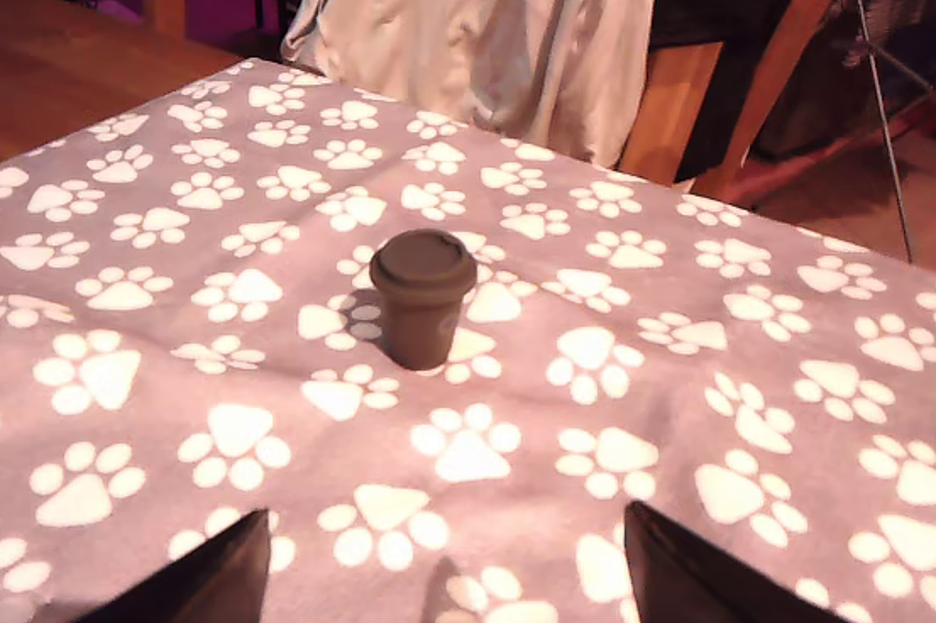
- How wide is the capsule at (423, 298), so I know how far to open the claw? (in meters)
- 0.031 m
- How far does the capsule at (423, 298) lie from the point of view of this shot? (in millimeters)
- 239 mm
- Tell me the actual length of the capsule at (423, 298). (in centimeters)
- 4.7 cm
